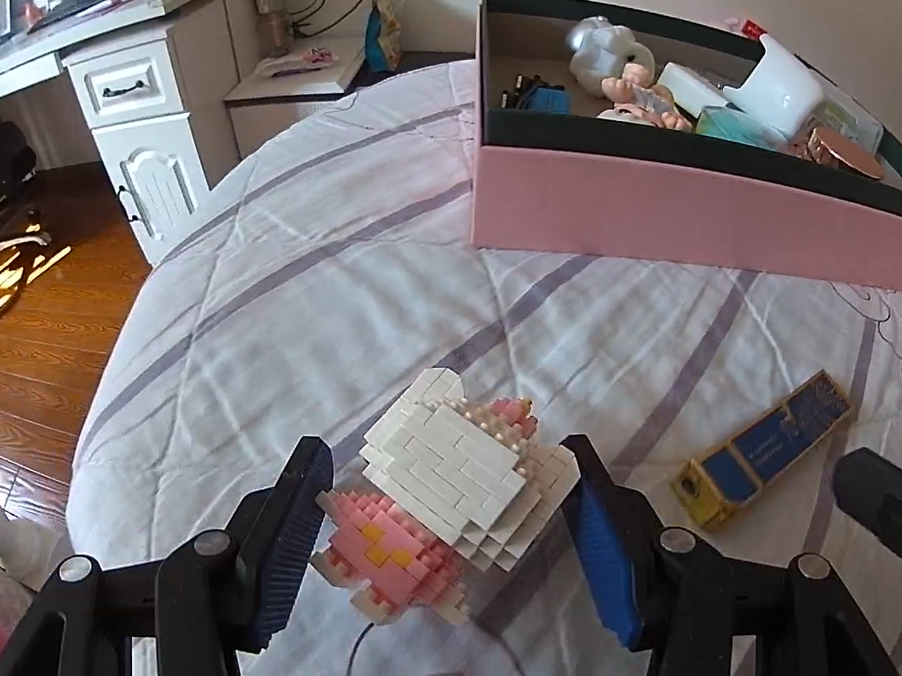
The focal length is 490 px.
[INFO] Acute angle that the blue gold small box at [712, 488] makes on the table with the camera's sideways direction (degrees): 23
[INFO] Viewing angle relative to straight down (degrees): 39
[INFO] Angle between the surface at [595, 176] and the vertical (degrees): 2
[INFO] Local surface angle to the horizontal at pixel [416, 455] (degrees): 16
